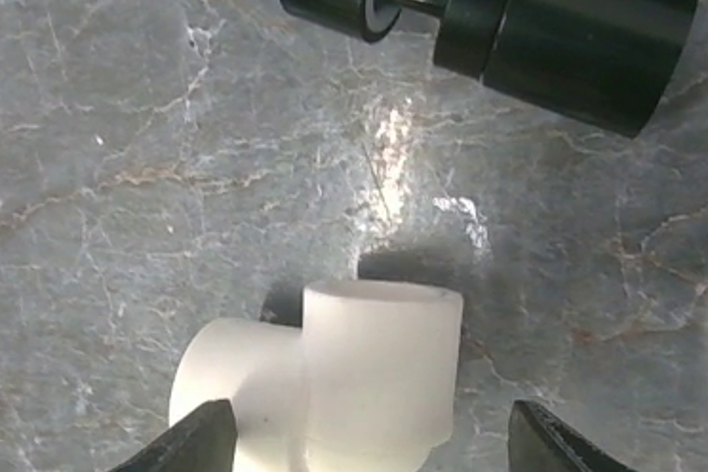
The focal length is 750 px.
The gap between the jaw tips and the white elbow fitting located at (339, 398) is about 0.7 centimeters.
